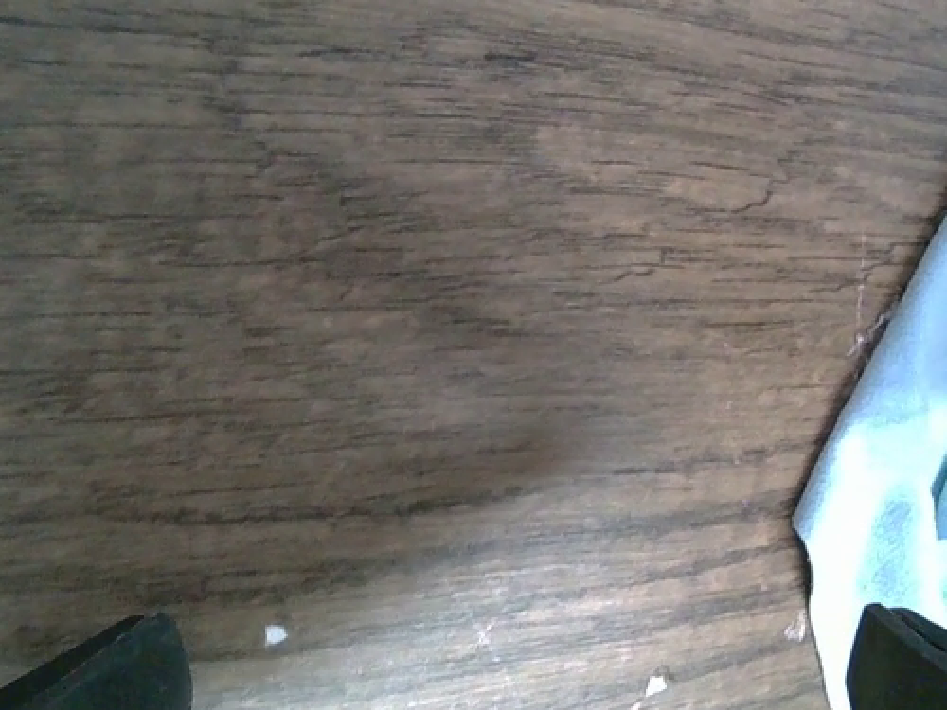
Is the fingertip distance to the light blue cloth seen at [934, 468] shorter than 20 centimetres?

yes

